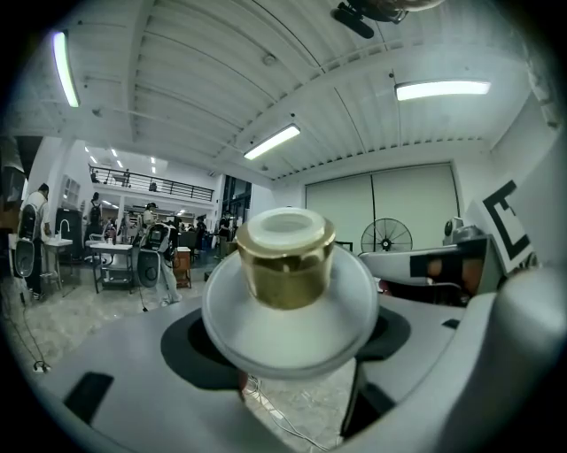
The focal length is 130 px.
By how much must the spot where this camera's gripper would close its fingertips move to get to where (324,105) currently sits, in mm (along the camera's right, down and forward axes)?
(540, -1686, 1309)

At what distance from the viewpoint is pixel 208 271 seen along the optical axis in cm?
272.1

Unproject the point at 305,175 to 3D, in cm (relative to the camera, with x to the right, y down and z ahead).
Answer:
(55.4, -132.5, 342.4)

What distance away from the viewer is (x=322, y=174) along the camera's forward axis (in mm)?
3097

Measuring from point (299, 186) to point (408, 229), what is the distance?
279.7 cm

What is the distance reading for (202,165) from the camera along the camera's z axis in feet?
8.683

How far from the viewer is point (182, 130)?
1735 millimetres

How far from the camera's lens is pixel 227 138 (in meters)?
2.142

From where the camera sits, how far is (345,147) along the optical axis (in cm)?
229.7

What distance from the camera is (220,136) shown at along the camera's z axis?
6.803ft

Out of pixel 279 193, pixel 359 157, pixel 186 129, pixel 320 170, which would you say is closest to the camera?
pixel 186 129

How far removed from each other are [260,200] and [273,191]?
64.8cm

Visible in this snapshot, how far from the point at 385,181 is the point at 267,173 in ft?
9.854

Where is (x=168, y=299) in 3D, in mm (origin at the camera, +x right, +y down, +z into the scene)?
(-1707, 1104, 1449)

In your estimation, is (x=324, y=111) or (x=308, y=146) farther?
(x=308, y=146)

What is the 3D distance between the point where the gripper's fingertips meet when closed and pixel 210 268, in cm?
329.3

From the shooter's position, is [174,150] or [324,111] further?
[174,150]

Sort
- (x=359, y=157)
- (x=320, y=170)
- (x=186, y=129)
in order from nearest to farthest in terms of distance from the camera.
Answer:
(x=186, y=129) → (x=359, y=157) → (x=320, y=170)

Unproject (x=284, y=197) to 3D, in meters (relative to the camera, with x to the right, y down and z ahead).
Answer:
(0.011, -0.817, 3.928)

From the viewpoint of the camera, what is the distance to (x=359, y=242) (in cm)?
266.1

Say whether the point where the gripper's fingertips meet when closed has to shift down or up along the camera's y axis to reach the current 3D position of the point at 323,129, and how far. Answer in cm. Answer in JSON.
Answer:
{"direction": "up", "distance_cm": 164.6}

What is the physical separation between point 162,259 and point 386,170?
422.5 centimetres

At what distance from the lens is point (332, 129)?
1.875 meters

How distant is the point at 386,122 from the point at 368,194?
147.5cm

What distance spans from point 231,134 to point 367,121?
2.276 m

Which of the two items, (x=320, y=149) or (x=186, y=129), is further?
(x=320, y=149)

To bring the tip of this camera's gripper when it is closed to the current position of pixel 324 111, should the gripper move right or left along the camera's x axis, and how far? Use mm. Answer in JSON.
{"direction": "right", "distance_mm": 567}
